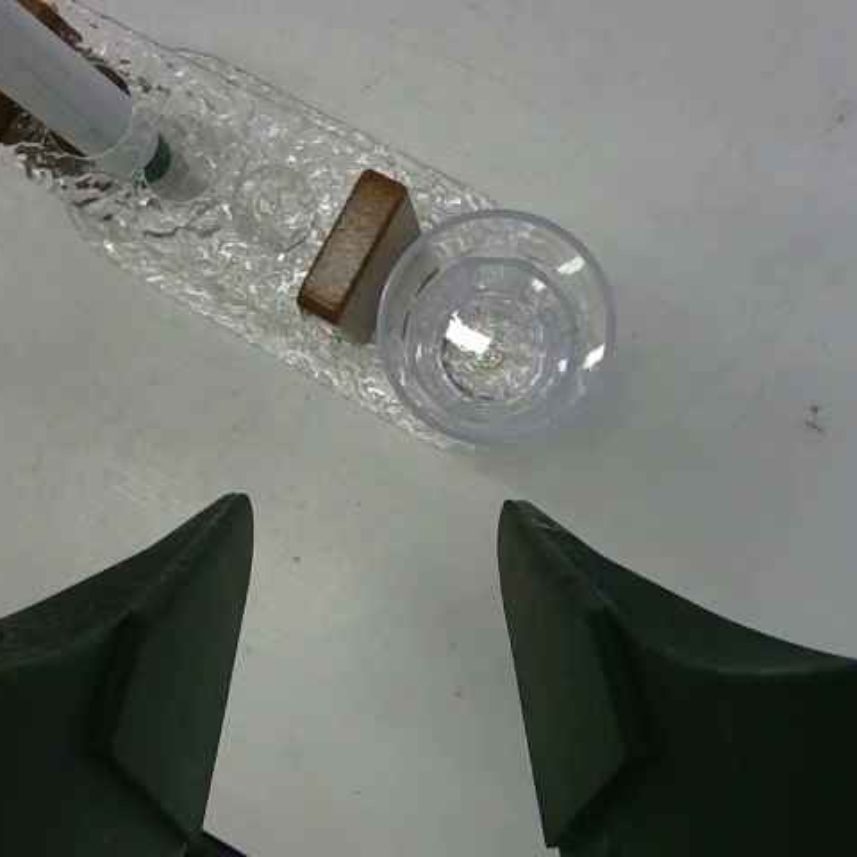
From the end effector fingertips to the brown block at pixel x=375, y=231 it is 0.147 m.
